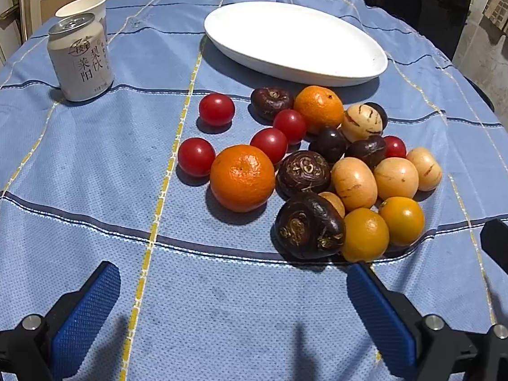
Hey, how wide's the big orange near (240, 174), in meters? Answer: 0.043 m
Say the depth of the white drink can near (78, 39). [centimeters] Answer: 21.1 cm
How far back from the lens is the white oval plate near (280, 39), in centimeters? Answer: 36.3 cm
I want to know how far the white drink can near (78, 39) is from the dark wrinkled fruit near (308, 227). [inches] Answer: 10.3 in
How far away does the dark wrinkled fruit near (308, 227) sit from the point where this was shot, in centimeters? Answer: 16.2 cm
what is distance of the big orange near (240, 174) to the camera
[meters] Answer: 0.177 m
